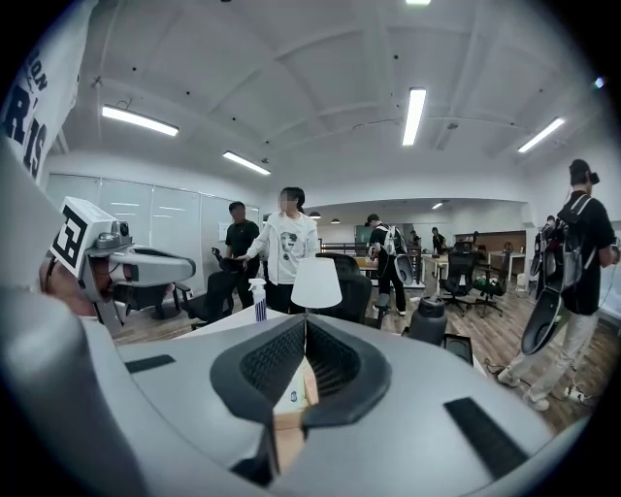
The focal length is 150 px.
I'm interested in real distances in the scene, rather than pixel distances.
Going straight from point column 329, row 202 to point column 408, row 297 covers 2.90 m.
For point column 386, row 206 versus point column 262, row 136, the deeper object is point column 386, row 206.
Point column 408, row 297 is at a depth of 2.54 m.
